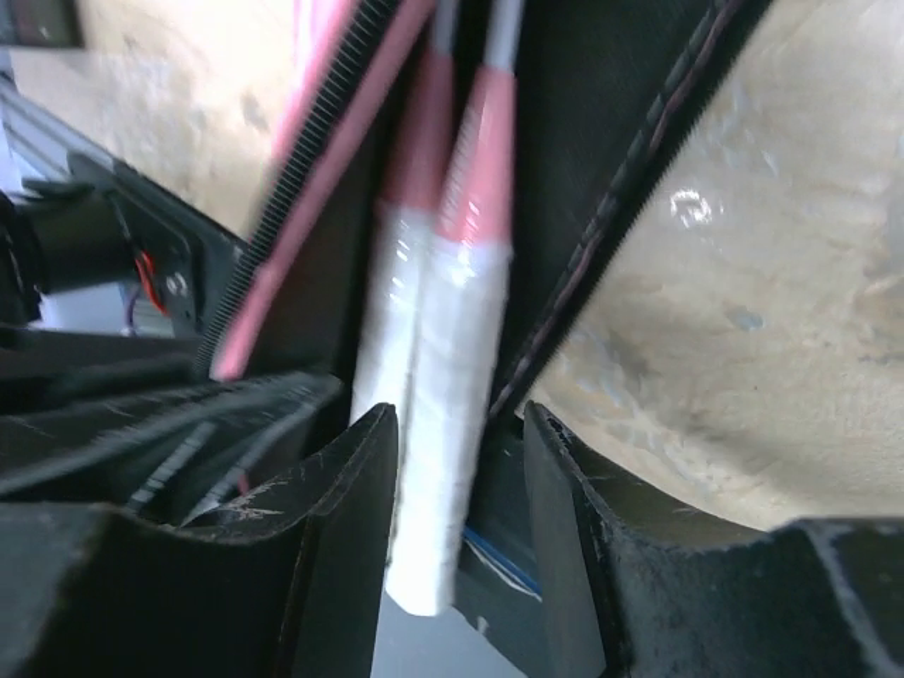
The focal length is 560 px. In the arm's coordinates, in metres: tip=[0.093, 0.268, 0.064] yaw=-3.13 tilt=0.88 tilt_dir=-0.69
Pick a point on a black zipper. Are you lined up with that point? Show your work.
Black zipper: pixel (365, 43)
Going straight down, the gripper lands at: (573, 358)
Error right in the picture ≈ 0.004 m
Error up in the picture ≈ 0.086 m
Picture right, in the arm's axes = (cos(yaw), sin(yaw)) = (cos(-3.13), sin(-3.13)) = (-1.000, -0.012)
Picture up, in the arm's axes = (-sin(yaw), cos(yaw)) = (0.012, -1.000)
Move = error right × picture right + error up × picture up = 0.004 × (-1.000, -0.012) + 0.086 × (0.012, -1.000) = (-0.003, -0.086) m
Goal = tip + move = (0.093, 0.268) + (-0.003, -0.086) = (0.090, 0.182) m
Length of the move = √((-0.003)² + (-0.086)²) = 0.086 m
Lined up (within 0.02 m)? 0.086 ≥ 0.02, so no
